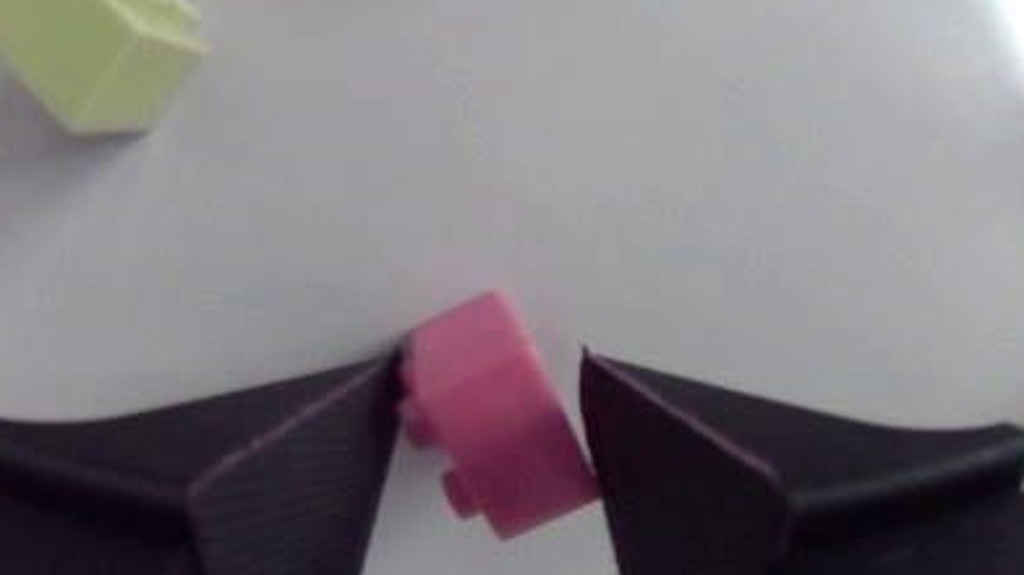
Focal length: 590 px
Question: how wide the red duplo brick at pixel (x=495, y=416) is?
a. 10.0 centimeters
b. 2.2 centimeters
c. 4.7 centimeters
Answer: b

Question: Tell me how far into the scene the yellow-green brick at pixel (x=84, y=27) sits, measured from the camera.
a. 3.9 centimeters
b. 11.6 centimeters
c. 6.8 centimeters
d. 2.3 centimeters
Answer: c

